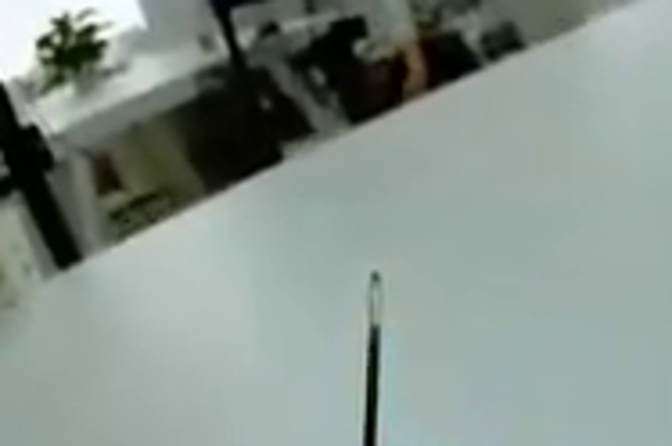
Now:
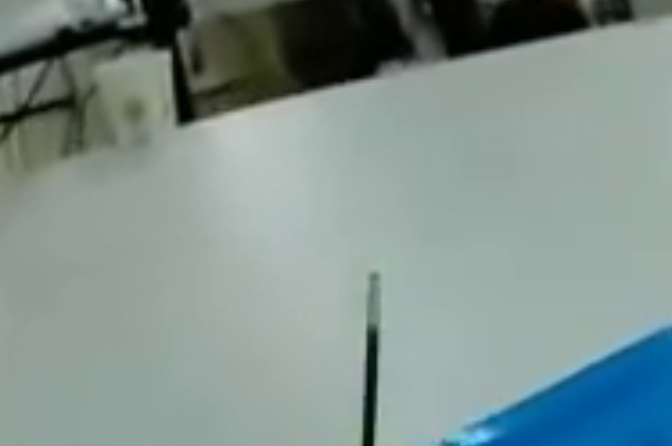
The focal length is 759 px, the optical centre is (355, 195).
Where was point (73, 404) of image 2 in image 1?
out of view
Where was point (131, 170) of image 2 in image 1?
[17, 324]
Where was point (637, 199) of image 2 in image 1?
[491, 271]
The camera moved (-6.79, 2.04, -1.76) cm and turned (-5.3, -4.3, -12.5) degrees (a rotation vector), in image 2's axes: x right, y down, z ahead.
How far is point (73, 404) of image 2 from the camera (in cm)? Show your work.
Match in image 1: out of view, so can't triangulate
Depth by eye ≈ 31.6 cm
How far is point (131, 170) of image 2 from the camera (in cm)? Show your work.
Match in image 1: (17, 324)
Lens distortion: too large to triangulate
Depth by eye ≈ 60.4 cm
